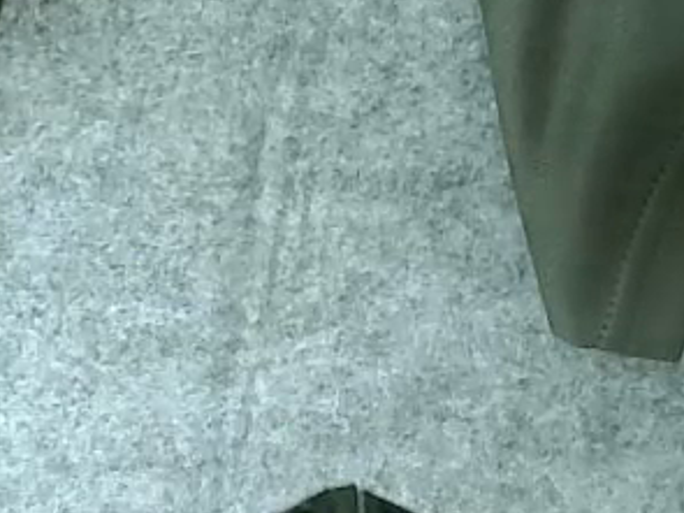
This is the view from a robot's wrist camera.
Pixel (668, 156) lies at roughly 21 cm from the camera.
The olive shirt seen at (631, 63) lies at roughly 20 cm from the camera.
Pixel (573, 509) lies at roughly 23 cm from the camera.
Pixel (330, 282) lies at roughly 23 cm from the camera.
